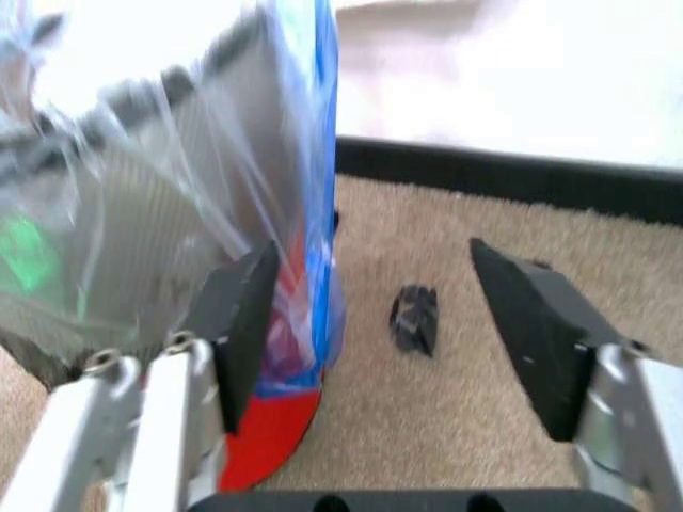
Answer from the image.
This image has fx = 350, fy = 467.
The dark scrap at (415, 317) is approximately 5 cm in width.
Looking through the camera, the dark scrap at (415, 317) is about 37 cm away.
